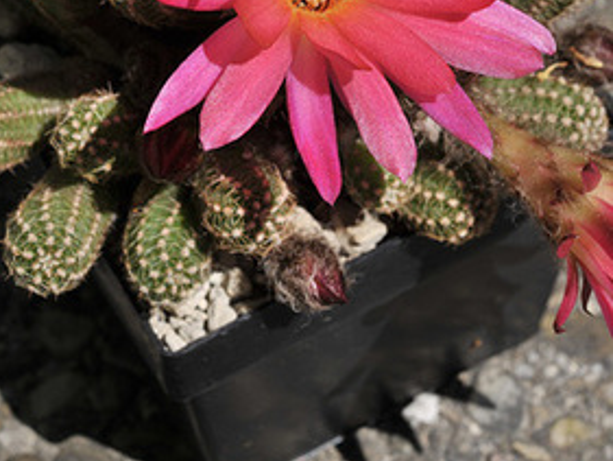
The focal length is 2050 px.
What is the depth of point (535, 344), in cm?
40.9
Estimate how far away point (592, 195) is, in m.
0.29
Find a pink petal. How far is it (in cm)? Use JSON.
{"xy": [315, 121], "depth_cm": 28.3}
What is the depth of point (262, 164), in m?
0.31
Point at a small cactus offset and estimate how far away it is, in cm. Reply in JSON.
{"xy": [1, 121], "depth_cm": 32.9}
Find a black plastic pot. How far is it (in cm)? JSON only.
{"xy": [345, 346], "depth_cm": 36.3}
